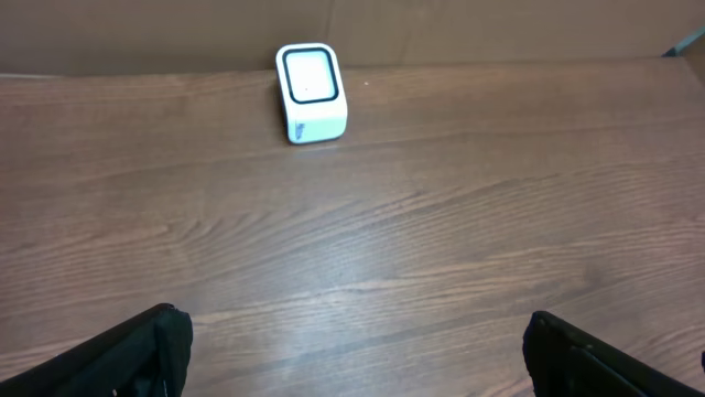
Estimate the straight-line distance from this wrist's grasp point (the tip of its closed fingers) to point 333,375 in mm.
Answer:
386

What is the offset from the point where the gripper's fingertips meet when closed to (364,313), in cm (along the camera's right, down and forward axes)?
(1.4, 11.7, 37.6)

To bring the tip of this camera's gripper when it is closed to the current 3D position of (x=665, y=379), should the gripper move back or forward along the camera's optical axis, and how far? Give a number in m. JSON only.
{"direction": "back", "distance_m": 0.035}

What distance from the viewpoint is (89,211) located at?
45.6cm

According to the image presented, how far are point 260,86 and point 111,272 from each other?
1.126ft

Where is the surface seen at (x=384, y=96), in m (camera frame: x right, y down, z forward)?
(0.054, -0.179, 0.623)

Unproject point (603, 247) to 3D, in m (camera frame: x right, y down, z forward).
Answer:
(0.411, 0.079, 0.584)

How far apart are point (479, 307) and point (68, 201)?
568mm

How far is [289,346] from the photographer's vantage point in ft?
1.439

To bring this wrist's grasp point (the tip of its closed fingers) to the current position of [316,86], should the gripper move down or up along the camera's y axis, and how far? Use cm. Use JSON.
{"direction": "up", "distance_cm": 19.5}

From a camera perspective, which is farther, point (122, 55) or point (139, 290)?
point (122, 55)

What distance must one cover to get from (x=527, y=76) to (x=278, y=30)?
1.617ft

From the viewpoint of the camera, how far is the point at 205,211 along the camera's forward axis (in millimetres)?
485

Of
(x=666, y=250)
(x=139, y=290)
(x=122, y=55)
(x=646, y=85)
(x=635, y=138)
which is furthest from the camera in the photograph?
(x=646, y=85)

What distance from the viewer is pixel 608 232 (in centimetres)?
59.9

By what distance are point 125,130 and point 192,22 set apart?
18.1cm

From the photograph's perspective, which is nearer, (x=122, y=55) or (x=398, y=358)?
(x=398, y=358)

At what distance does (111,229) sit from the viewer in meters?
0.452

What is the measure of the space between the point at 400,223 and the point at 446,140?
180 millimetres

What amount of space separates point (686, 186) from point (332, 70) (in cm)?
70.3

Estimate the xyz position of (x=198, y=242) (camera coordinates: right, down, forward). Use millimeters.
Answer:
(-203, 56, 467)

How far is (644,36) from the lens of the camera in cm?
73.8

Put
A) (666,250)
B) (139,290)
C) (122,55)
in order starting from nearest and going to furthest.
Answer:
(139,290), (122,55), (666,250)

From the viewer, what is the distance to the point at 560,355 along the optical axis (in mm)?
79

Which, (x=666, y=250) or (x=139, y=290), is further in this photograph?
(x=666, y=250)

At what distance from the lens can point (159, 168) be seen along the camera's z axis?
49.6cm

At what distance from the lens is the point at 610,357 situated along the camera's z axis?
0.221ft
